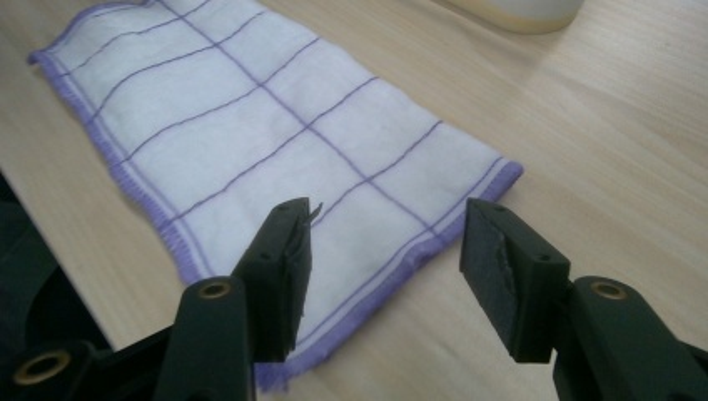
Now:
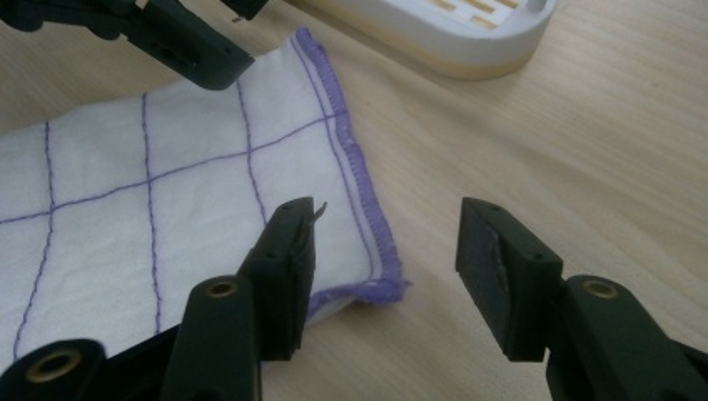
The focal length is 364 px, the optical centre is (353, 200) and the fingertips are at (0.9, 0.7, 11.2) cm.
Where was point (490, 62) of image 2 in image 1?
[543, 16]
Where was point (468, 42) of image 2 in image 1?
out of view
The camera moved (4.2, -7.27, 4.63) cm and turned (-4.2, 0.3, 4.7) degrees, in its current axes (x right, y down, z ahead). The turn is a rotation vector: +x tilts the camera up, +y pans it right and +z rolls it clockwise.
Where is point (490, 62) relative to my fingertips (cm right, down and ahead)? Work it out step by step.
In image 1: (543, 16)
Lens distortion: small
Without the rotation = (543, 16) rotated by (4.2, -0.3, -4.7) degrees = (531, -34)
Shift in y = -34 - 62 = -96 px
Pixels from centre = -34 - 200 = -234 px
Depth = (focal length * move down - pixels from centre * move ahead) / shift = (364 * (-7.27) - (-234) * 4.63) / (-96) = (-2646.28 - (-1083.42)) / (-96) = -1562.86 / (-96) = 16.3 cm
Right of the camera = (x - centre x) * depth / focal length = (490 - 353) * 16.3 / 364 = 6.1 cm
Down from the camera = (y - centre y) * depth / focal length = (62 - 200) * 16.3 / 364 = -6.2 cm
From the fingertips = (right, down, depth) - fingertips = (6.1, -6.2, 16.3) - (0.9, 0.7, 11.2) = (5.2, -6.9, 5.1) cm
Would closing now pinch that exact spot? no
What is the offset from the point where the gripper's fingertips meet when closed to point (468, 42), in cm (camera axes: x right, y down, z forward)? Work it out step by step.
In image 1: out of view, so can't triangulate
Depth ~ 15.4 cm
Right of the camera = (x - centre x) * depth / focal length = (468 - 353) * 15.4 / 364 = 4.9 cm
Down from the camera = (y - centre y) * depth / focal length = (42 - 200) * 15.4 / 364 = -6.7 cm
From the fingertips = (right, down, depth) - fingertips = (4.9, -6.7, 15.4) - (0.9, 0.7, 11.2) = (4.0, -7.4, 4.2) cm
Would closing now pinch that exact spot? no
